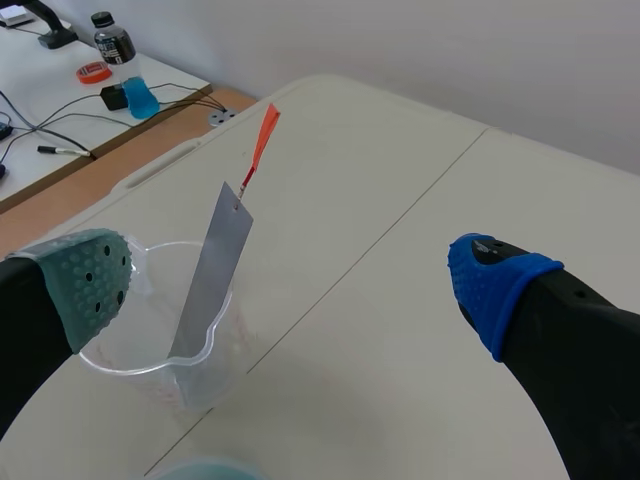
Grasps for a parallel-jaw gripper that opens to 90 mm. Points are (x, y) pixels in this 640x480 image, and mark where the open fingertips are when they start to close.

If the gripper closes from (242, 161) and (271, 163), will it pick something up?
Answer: Yes

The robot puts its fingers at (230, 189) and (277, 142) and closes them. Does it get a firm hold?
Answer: No

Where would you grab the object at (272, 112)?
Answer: [[238, 176], [283, 130]]

